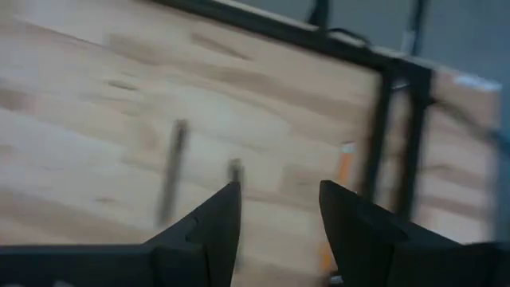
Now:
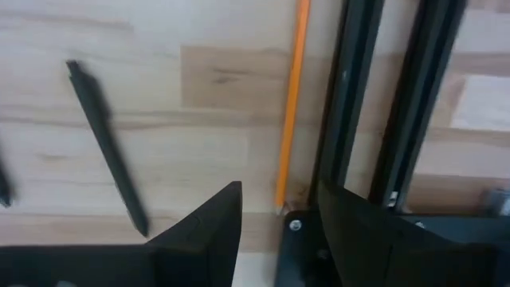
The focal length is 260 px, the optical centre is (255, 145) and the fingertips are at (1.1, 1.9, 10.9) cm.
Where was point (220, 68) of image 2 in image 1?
[301, 177]
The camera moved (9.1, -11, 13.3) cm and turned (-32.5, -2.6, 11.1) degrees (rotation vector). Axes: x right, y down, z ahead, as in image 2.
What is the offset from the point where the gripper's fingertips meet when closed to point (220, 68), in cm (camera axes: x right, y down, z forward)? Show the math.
In image 1: (301, 177)
Lens distortion: small
With the camera's turn undone = (301, 177) rotated by (32.5, 2.6, -11.1) degrees = (310, 9)
Parallax in x = 310 - 220 = 90 px
Pixels from centre = 310 - 255 = 55 px
Depth = (focal length * move right - pixels from centre * move ahead) / parallax = (260 * 9.1 - 55 * 13.3) / 90 = (2366 - 731.5) / 90 = 1634.5 / 90 = 18.2 cm
Right of the camera = (x - centre x) * depth / focal length = (220 - 255) * 18.2 / 260 = -2.5 cm
Down from the camera = (y - centre y) * depth / focal length = (68 - 145) * 18.2 / 260 = -5.4 cm
Offset = (right, down, depth) - fingertips = (-2.5, -5.4, 18.2) - (1.1, 1.9, 10.9) = (-3.6, -7.3, 7.3) cm
Would the fingertips close on that exact spot? no
